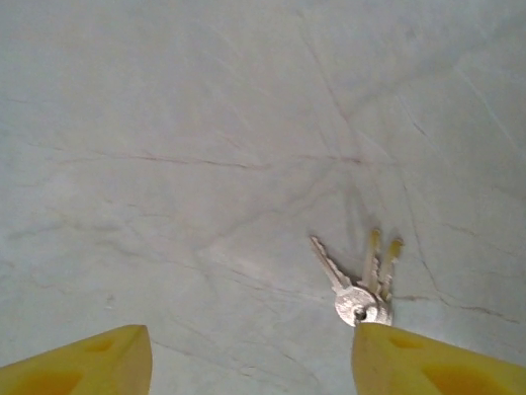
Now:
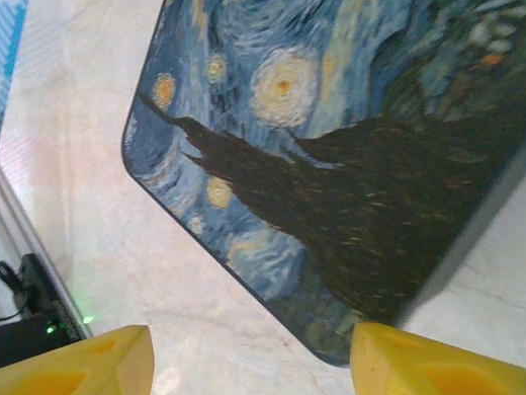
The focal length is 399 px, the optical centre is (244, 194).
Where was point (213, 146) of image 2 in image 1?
out of view
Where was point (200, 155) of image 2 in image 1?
out of view
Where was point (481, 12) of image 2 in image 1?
out of view
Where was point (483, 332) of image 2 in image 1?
[79, 186]
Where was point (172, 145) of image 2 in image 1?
out of view
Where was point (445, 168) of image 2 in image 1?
out of view
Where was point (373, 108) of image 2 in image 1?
out of view
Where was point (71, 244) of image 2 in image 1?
out of view
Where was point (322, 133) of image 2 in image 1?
out of view
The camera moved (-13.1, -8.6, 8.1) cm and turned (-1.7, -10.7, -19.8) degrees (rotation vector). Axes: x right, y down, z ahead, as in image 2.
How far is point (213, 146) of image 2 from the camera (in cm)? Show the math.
In image 1: out of view, so can't triangulate
Depth: about 13.3 cm
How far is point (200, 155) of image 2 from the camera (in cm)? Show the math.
In image 1: out of view, so can't triangulate
Depth: about 13.7 cm
